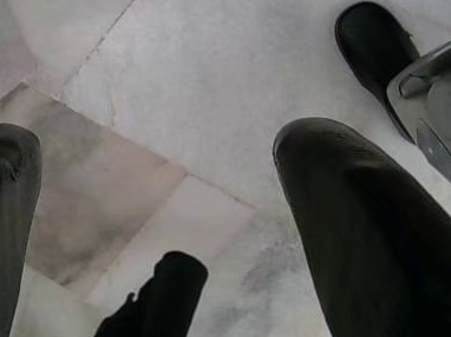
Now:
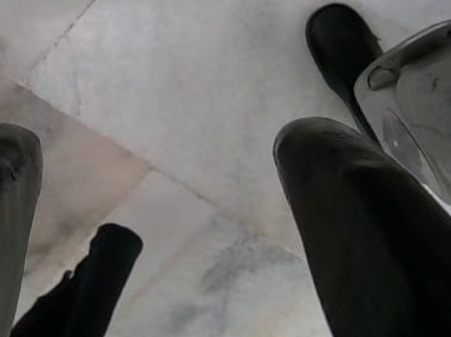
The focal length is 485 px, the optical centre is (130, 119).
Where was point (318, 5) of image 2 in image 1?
[346, 4]
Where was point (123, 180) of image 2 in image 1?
[160, 187]
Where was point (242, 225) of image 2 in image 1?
[281, 226]
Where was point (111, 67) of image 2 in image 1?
[142, 78]
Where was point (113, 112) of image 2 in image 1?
[147, 121]
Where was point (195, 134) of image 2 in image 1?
[229, 139]
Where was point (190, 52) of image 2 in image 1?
[220, 59]
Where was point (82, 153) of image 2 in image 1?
[118, 162]
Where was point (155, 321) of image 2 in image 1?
[199, 323]
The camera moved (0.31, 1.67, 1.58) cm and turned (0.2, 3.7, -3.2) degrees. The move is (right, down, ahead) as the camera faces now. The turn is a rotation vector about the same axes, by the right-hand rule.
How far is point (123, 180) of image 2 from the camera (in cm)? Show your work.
Match in image 1: (160, 187)
Lens distortion: small
Without the rotation = (160, 187) rotated by (-0.2, -3.7, 3.2) degrees = (125, 189)
Disparity in y = 189 - 180 = 9 px, too small to triangulate
Depth by eye ≈ 74.6 cm
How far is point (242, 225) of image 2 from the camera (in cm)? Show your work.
Match in image 1: (281, 226)
Lens distortion: small
Without the rotation = (281, 226) rotated by (-0.2, -3.7, 3.2) degrees = (241, 233)
Disparity in y = 233 - 225 = 8 px, too small to triangulate
Depth by eye ≈ 71.3 cm
